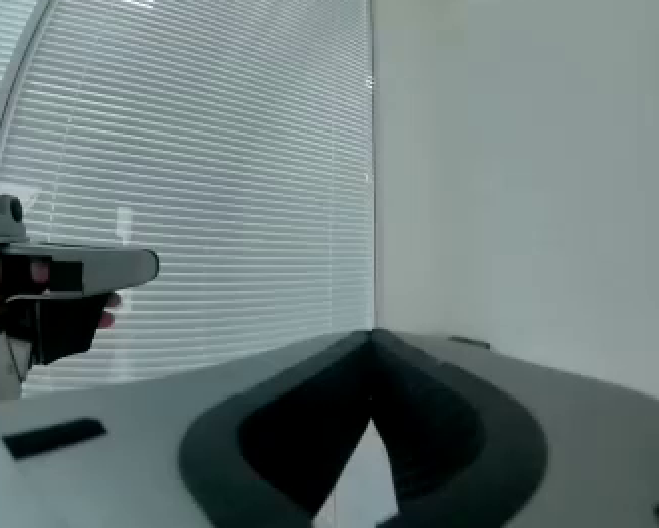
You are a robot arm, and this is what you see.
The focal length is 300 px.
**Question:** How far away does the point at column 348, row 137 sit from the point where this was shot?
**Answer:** 38 inches

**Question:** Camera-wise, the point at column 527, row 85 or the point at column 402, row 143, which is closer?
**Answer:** the point at column 527, row 85

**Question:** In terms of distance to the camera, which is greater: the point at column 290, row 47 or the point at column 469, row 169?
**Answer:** the point at column 469, row 169

